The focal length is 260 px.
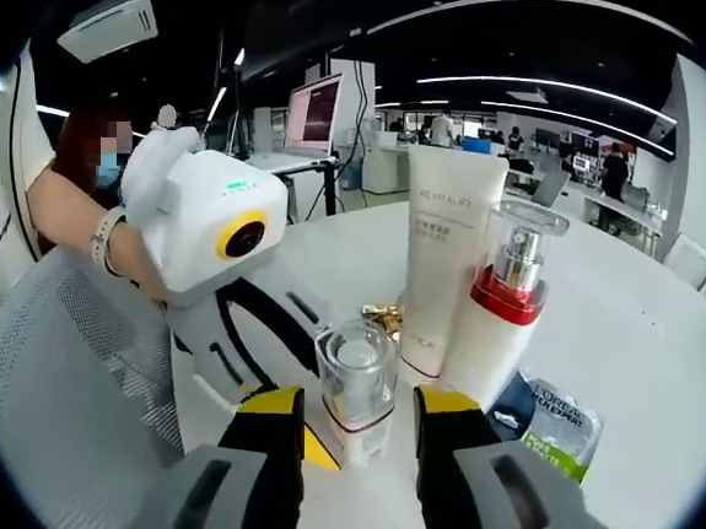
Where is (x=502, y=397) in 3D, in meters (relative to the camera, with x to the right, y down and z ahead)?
(0.131, 0.115, 0.177)

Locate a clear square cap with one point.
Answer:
(356, 390)

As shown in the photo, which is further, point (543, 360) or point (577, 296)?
point (577, 296)

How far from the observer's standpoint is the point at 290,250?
0.453 m

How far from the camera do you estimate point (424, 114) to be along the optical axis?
452.3cm

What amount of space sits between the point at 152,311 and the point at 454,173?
36.8 centimetres

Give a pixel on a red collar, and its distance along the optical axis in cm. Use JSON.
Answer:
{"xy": [501, 311], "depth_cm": 10.5}

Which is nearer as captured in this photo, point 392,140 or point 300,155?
point 300,155

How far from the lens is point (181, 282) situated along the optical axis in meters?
0.099

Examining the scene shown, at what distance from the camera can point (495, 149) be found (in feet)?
7.777

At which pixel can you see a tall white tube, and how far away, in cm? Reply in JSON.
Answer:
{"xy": [443, 262], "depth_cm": 13.9}

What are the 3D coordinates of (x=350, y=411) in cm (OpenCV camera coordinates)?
(-0.1, 6.4, 10.1)

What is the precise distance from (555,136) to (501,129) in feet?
3.970

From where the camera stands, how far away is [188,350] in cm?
11.4

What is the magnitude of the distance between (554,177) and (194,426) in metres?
2.321

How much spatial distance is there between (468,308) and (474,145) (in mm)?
2844

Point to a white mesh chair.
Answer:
[57, 384]

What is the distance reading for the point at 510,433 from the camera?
0.144 m

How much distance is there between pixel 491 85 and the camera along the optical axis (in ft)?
11.852

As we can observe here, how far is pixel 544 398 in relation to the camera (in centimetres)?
16.5

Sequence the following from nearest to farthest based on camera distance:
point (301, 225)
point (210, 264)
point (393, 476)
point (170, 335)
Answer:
1. point (210, 264)
2. point (393, 476)
3. point (170, 335)
4. point (301, 225)
